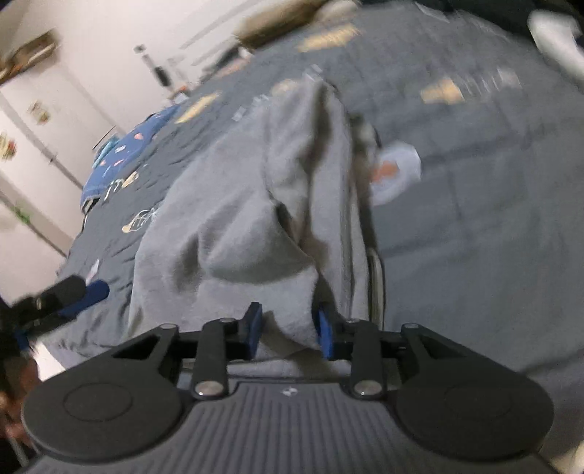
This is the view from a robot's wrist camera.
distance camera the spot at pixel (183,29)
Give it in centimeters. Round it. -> I'd estimate 138 cm.
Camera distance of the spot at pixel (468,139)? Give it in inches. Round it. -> Approximately 7 in.
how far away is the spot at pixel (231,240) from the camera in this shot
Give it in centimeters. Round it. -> It's about 16 cm away.
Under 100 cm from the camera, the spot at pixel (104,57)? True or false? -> False.
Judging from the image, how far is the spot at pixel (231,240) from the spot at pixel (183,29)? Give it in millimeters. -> ~2094 mm
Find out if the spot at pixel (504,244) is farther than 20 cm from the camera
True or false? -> False.
